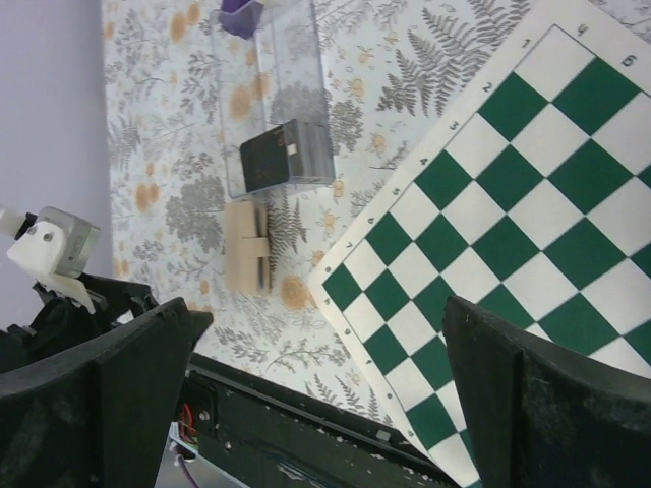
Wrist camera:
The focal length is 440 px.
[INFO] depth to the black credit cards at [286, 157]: 421 millimetres
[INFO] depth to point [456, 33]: 350 millimetres
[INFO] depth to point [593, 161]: 293 millimetres
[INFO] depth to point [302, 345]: 488 millimetres
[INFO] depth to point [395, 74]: 389 millimetres
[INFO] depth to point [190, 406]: 641 millimetres
